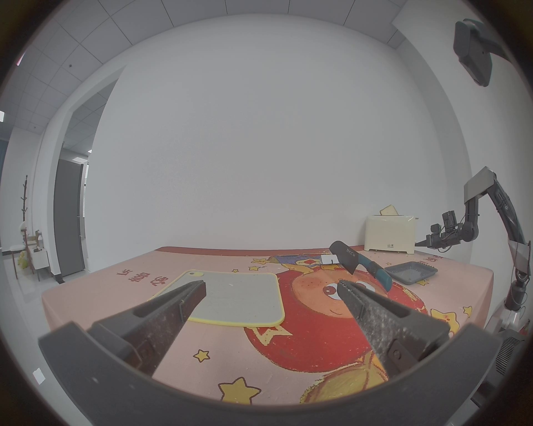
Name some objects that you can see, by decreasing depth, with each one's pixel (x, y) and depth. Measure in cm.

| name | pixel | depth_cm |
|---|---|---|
| cream toaster | [395, 233] | 47.5 |
| black and teal cleaver | [349, 259] | 37.2 |

